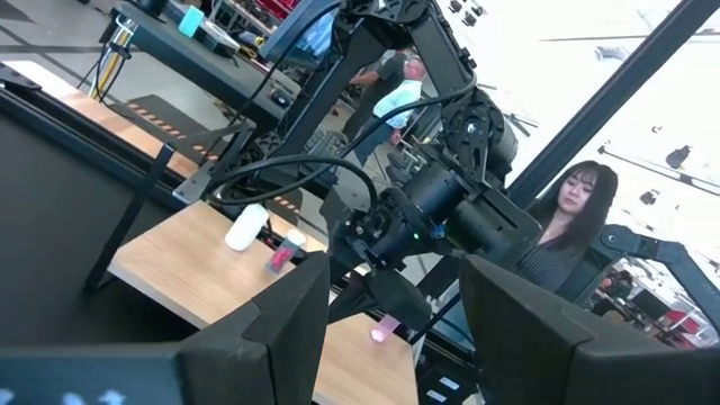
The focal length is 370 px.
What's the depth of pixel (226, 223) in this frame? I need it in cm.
52.5 centimeters

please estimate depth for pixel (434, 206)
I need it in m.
0.345 meters

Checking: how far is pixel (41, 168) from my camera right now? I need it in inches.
17.2 inches

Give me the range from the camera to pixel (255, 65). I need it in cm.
108.5 centimeters

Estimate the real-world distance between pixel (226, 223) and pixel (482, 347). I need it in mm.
491 millimeters

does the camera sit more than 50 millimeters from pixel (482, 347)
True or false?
true

